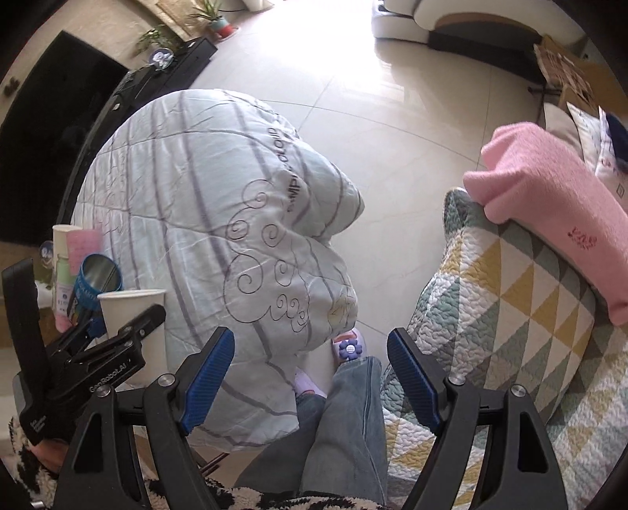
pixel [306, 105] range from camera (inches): 39.0
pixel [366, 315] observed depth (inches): 33.5
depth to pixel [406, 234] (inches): 32.8
